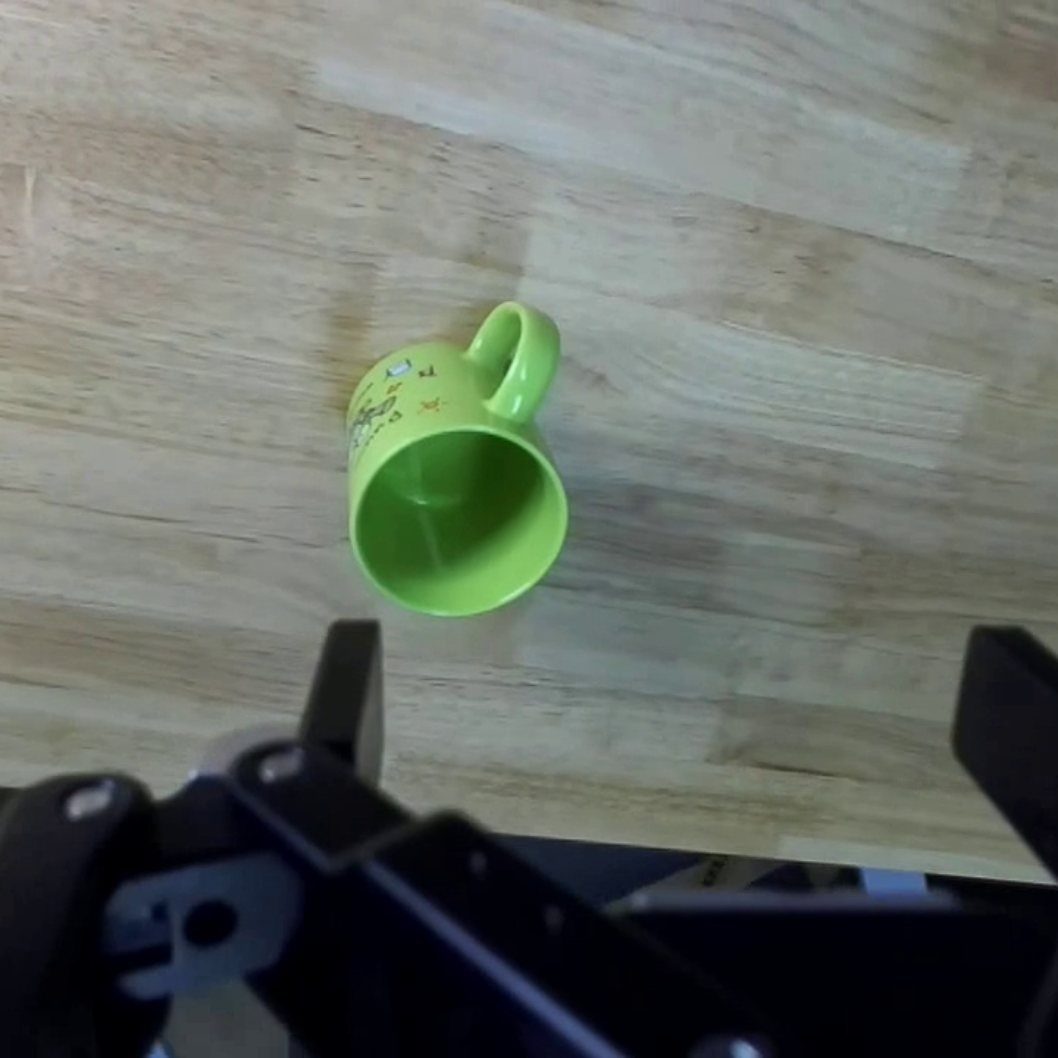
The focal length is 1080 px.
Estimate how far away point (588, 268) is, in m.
0.47
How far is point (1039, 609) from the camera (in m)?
0.61
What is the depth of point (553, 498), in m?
0.43
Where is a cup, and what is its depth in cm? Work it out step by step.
Pixel: (459, 515)
Edges: (449, 344), (462, 615)
Span in the image = sqrt((462 - 449)^2 + (615 - 344)^2) = 271 px
Actual span ≈ 11.8 cm
Depth = focal length * actual span / span in the image = 1080 * 11.8 / 271 = 47.0 cm
